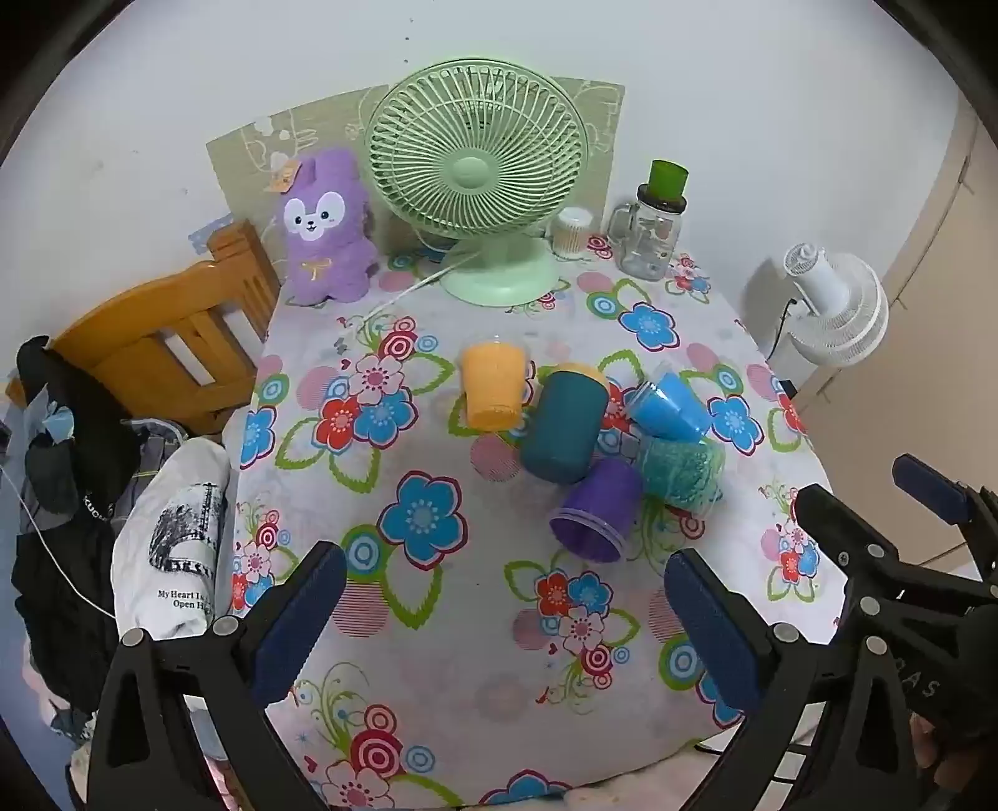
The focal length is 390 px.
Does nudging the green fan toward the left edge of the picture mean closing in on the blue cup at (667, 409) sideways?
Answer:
no
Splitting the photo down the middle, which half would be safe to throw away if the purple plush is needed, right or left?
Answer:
right
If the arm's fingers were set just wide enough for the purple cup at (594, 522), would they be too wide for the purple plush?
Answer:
no
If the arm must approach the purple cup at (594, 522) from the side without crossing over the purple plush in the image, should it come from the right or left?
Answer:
right
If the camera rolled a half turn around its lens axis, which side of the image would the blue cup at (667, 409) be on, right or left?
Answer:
left
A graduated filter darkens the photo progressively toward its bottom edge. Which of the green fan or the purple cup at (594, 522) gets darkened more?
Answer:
the purple cup
